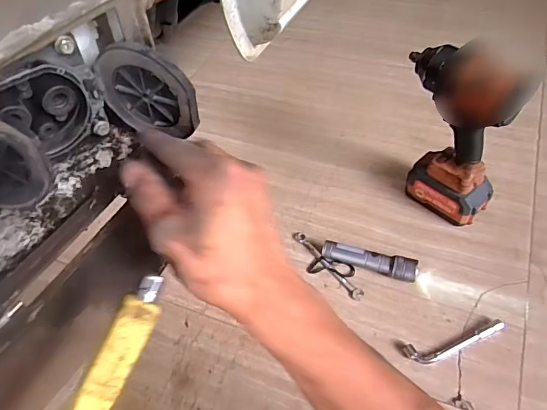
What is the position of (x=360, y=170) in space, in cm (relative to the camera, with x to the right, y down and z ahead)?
(16.3, -6.5, 84.6)

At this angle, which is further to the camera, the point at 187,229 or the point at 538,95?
the point at 538,95

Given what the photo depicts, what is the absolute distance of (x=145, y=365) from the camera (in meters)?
0.639

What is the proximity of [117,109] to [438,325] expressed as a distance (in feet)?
1.740

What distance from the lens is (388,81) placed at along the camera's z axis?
3.255ft

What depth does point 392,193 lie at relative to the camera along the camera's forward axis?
0.807 m

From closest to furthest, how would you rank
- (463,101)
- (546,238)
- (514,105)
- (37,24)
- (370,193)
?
(37,24)
(514,105)
(463,101)
(546,238)
(370,193)

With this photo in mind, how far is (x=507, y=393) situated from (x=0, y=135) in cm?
62.7

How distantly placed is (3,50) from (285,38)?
3.262ft

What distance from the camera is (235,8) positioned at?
525 mm

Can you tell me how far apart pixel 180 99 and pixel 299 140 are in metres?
0.596

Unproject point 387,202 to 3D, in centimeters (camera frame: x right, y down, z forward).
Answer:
(20.2, -0.4, 79.6)

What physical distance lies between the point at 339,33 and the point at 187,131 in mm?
969

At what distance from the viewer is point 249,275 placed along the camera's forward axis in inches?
10.25

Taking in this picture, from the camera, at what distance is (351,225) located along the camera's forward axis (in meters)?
0.773

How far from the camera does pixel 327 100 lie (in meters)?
0.975

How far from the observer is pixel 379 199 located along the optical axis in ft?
2.637

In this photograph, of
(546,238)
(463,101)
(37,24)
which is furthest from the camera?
(546,238)

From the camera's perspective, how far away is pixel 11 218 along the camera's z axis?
31.9cm

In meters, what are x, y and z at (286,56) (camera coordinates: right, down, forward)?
(0.031, -0.360, 1.090)

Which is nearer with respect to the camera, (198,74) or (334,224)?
(334,224)

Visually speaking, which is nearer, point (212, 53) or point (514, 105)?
point (514, 105)

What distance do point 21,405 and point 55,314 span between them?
2.94 inches
